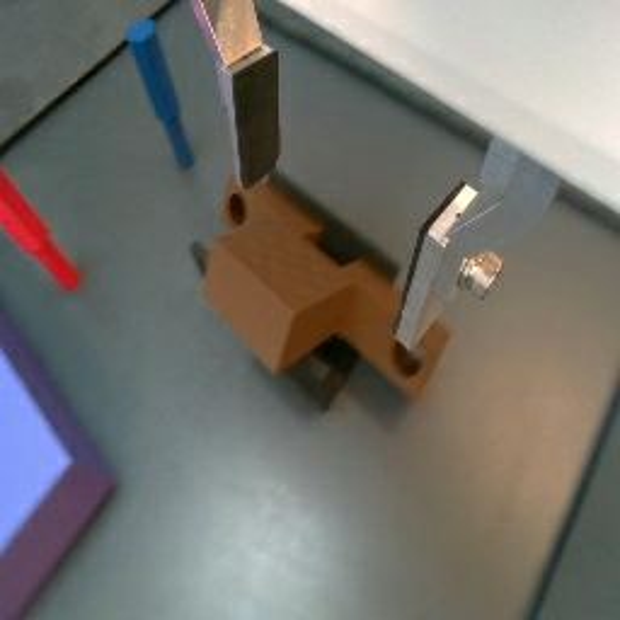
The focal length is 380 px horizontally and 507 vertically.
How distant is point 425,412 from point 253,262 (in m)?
0.142

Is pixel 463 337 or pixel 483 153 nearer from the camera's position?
pixel 463 337

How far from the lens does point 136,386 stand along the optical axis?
28.4 cm

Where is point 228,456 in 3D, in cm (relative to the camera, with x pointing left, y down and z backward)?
(5.1, 7.4, -25.9)

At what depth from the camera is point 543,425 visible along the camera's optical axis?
25.0 cm

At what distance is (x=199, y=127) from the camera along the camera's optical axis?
383 millimetres

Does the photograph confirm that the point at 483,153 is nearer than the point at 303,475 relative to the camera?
No

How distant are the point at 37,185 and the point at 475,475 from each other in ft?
1.417

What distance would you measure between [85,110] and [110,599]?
365 mm

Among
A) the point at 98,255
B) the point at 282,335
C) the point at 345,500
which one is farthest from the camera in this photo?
the point at 98,255

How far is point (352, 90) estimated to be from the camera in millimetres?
385

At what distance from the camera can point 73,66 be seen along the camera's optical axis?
414 millimetres

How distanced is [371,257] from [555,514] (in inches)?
6.54

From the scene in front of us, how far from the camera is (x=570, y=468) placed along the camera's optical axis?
0.239 metres

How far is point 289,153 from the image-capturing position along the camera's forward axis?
1.178ft

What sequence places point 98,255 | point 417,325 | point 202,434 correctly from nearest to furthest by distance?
point 417,325 < point 202,434 < point 98,255

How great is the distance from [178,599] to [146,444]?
0.261ft

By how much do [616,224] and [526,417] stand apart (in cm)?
15.3

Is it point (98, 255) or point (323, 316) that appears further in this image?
point (98, 255)

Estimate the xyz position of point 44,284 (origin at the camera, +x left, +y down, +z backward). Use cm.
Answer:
(22.4, -1.8, -32.6)

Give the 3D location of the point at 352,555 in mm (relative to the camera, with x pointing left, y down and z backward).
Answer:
(-30, 111, -231)

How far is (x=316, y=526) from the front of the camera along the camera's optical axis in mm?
238

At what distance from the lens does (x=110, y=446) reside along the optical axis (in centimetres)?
26.8
